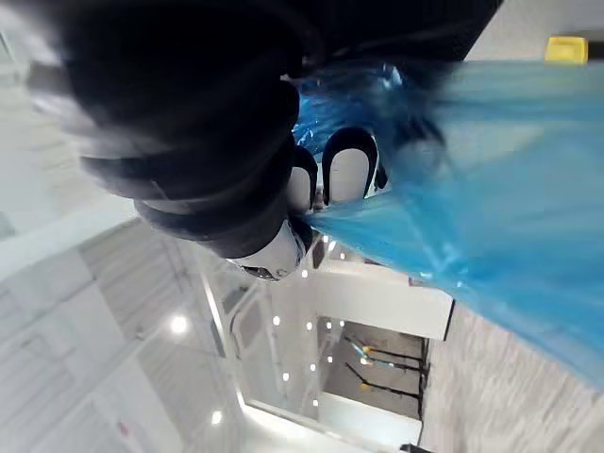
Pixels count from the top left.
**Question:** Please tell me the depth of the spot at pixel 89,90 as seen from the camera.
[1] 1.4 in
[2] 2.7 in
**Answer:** [1] 1.4 in

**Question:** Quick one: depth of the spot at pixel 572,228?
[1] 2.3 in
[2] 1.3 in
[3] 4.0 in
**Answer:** [1] 2.3 in

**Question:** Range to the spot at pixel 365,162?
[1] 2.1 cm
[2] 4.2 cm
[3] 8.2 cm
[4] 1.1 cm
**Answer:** [3] 8.2 cm

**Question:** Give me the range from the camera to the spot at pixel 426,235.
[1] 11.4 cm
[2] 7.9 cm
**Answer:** [2] 7.9 cm

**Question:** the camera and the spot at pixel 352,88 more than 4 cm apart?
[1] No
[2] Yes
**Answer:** [2] Yes

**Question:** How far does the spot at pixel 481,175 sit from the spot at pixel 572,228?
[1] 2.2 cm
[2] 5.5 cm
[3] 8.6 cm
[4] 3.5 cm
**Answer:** [1] 2.2 cm

